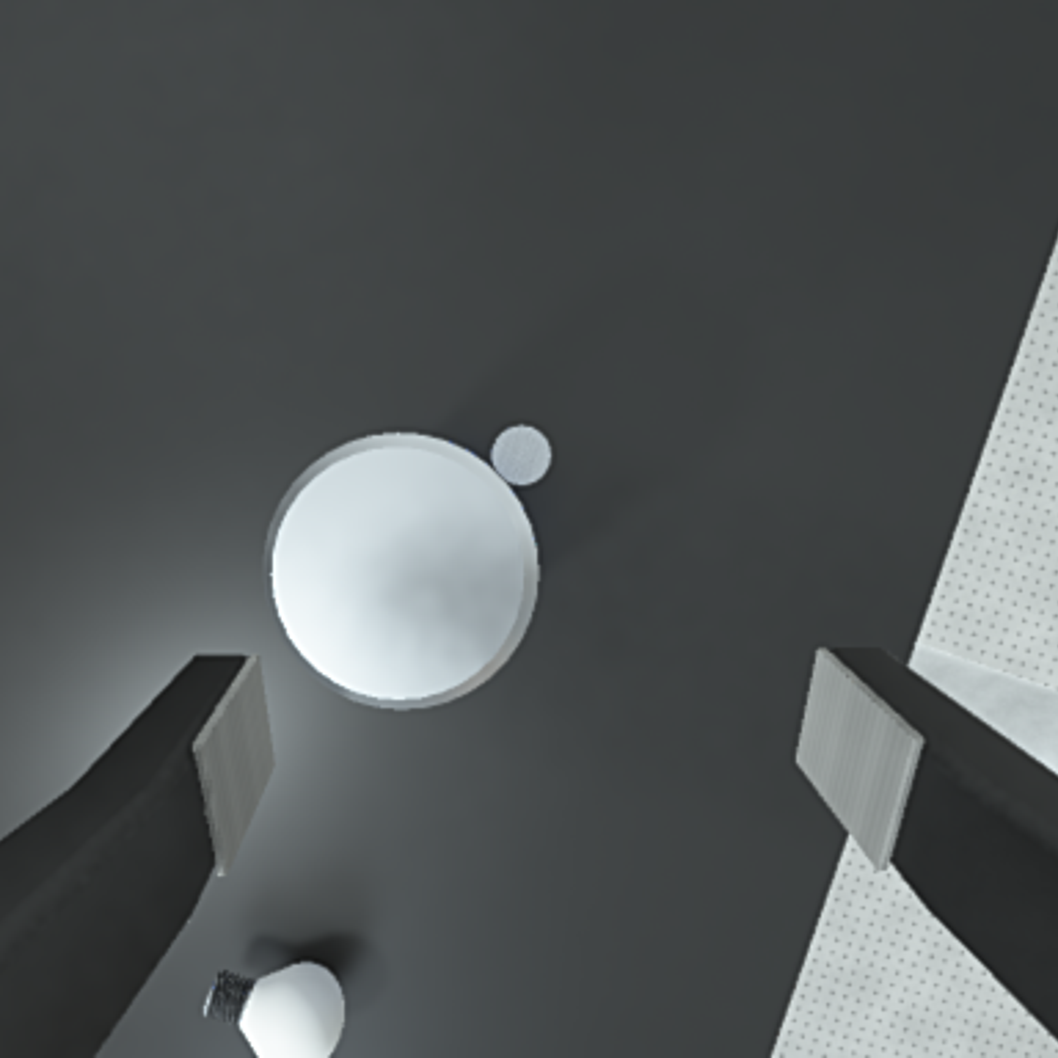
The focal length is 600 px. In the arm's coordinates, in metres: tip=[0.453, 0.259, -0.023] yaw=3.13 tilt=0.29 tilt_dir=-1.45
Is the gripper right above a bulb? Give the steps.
Bulb: pixel (282, 1009)
Going straight down, the gripper lands at: (518, 626)
Offset right in the image ≈ -0.094 m
Offset up in the image ≈ -0.174 m
Image right, in the arm's axes = (cos(yaw), sin(yaw)) = (cos(3.13), sin(3.13)) = (-1.000, 0.012)
Image up, in the arm's axes = (-sin(yaw), cos(yaw)) = (-0.012, -1.000)
Move = offset right × image right + offset up × image up = -0.094 × (-1.000, 0.012) + (-0.174) × (-0.012, -1.000) = (0.096, 0.173) m
New position = tip + move = (0.453, 0.259) + (0.096, 0.173) = (0.549, 0.432) m
Distance to move = √(0.096² + 0.173²) = 0.198 m
Lined up (within 0.02 m)? 0.198 ≥ 0.02, so no
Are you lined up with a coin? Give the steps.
Coin: pixel (522, 455)
Going straight down, the gripper lands at: (518, 626)
Offset right in the image ≈ 0.006 m
Offset up in the image ≈ 0.052 m
Image right, in the arm's axes = (cos(yaw), sin(yaw)) = (cos(3.13), sin(3.13)) = (-1.000, 0.012)
Image up, in the arm's axes = (-sin(yaw), cos(yaw)) = (-0.012, -1.000)
Move = offset right × image right + offset up × image up = 0.006 × (-1.000, 0.012) + 0.052 × (-0.012, -1.000) = (-0.007, -0.052) m
New position = tip + move = (0.453, 0.259) + (-0.007, -0.052) = (0.446, 0.207) m
Distance to move = √((-0.007)² + (-0.052)²) = 0.052 m
Lined up (within 0.02 m)? 0.052 ≥ 0.02, so no
